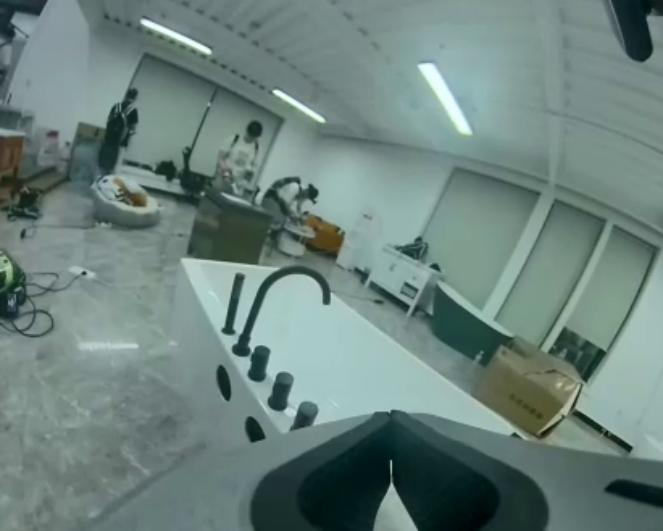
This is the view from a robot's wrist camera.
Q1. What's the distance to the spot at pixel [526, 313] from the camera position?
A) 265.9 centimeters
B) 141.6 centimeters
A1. A

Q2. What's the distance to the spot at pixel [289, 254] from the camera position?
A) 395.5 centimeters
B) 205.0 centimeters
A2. A

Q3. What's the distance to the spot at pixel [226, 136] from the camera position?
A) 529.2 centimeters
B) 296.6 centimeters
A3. A

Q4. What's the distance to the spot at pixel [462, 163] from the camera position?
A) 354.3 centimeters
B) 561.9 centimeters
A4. A

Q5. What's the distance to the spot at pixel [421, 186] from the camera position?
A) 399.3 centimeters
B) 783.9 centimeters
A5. A

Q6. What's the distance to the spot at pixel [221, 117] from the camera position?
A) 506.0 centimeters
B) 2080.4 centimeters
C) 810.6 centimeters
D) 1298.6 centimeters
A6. A

